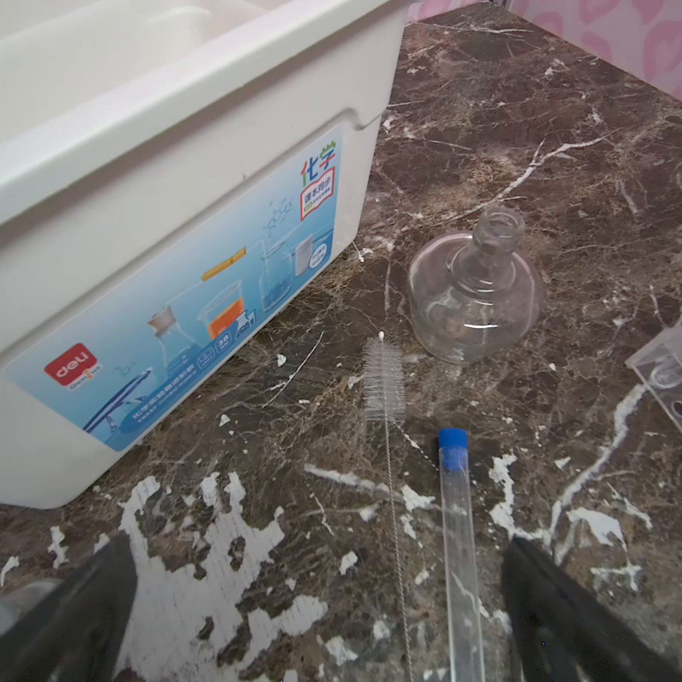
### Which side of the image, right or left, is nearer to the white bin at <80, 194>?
left

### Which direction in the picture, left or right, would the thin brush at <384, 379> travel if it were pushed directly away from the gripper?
right

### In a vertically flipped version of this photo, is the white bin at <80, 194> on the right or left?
left

